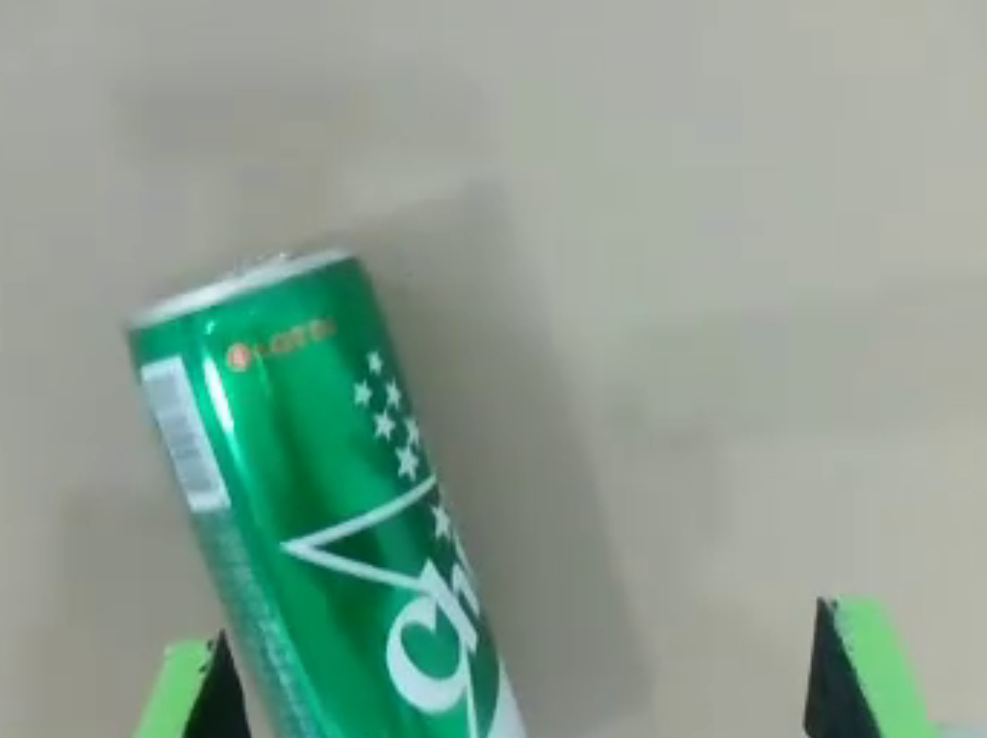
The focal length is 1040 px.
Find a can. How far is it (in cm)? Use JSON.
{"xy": [269, 367], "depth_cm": 18.4}
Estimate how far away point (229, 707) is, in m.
0.133
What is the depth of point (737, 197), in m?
0.238
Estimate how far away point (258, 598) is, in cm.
19.1
